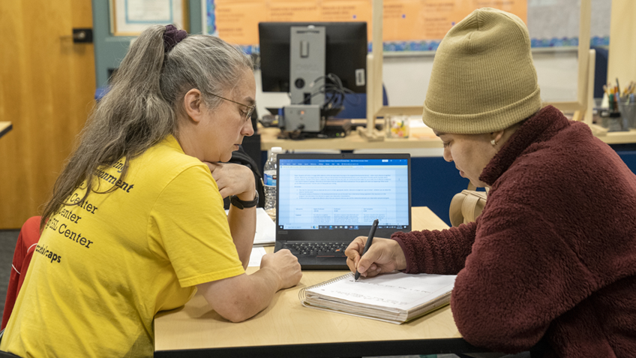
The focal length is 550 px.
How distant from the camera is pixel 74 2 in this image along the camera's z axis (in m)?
3.76

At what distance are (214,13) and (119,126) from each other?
3.14 metres

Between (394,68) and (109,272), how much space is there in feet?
10.9

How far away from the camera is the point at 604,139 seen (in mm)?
2795

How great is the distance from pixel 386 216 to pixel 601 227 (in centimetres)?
68

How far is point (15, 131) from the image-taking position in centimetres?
384

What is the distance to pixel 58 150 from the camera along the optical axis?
3928 millimetres

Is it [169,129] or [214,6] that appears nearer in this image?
[169,129]

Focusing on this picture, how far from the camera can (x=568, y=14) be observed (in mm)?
2947

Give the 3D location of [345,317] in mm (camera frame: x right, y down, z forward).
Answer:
(52, 260, 1031)

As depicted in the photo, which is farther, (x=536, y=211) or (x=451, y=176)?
(x=451, y=176)

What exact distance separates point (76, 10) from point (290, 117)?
1958 millimetres

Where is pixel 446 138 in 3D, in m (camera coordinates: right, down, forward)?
(0.25, -0.08, 1.07)

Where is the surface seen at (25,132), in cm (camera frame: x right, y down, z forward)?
(-206, -33, 386)

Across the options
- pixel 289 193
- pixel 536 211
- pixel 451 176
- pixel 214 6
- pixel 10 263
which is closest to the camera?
pixel 536 211

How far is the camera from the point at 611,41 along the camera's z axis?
356cm

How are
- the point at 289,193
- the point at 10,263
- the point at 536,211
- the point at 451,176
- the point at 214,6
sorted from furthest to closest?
1. the point at 214,6
2. the point at 10,263
3. the point at 451,176
4. the point at 289,193
5. the point at 536,211

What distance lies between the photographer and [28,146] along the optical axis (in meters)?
3.87

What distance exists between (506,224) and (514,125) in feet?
0.75

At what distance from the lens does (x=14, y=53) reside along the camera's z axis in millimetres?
3748

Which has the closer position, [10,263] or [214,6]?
[10,263]

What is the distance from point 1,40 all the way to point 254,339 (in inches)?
144

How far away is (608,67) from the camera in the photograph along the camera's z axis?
3594mm
